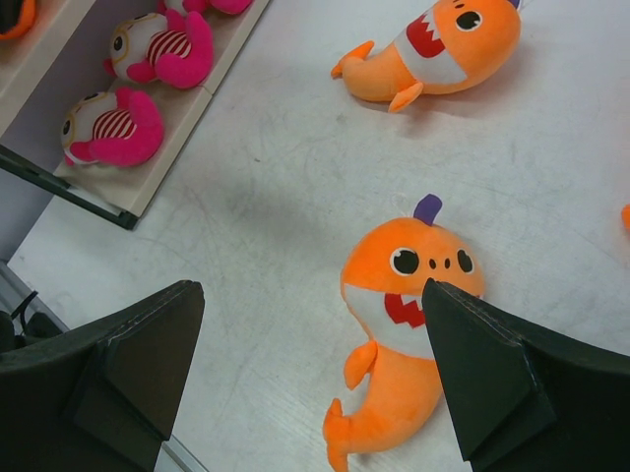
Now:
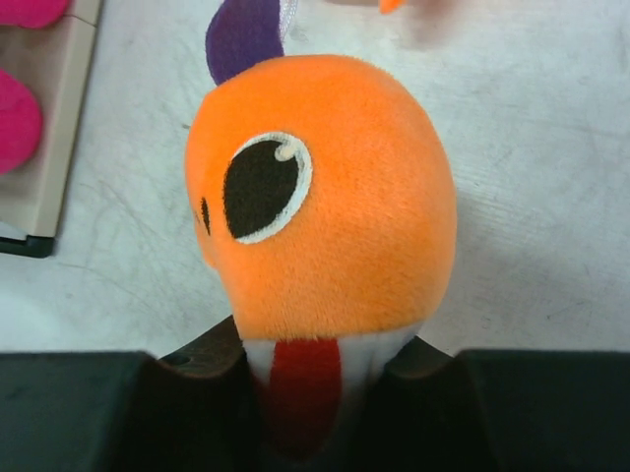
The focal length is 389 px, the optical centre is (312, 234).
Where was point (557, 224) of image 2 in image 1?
[471, 238]
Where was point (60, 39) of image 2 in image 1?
[190, 97]
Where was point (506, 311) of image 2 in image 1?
hidden
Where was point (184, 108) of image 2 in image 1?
[258, 149]
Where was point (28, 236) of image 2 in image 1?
[122, 212]
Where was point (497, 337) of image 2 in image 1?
hidden
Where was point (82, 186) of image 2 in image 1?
[171, 187]
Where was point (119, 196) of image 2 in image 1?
[197, 196]
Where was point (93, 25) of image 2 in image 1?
[211, 94]
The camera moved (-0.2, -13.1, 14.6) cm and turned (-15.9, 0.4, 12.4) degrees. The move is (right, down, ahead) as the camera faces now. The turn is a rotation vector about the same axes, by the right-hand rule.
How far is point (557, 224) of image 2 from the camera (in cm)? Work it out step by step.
Match in image 1: (471, 238)
Lens distortion: small
Corrected for the turn = (471, 238) rotated by (15.9, -0.4, -12.4) degrees = (461, 92)
Disparity in y = 92 − 224 = -132 px
Pixels from centre = 92 − 234 = -142 px
Depth = (focal length × move down − pixels from centre × move ahead) ÷ disparity = (389 × (-13.1) − (-142) × 14.6) ÷ (-132) = (-5095.9 − (-2073.2)) ÷ (-132) = -3022.7 ÷ (-132) = 22.9 cm
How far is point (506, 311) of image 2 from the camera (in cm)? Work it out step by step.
Match in image 1: hidden, so can't triangulate
Depth by eye ≈ 24.0 cm
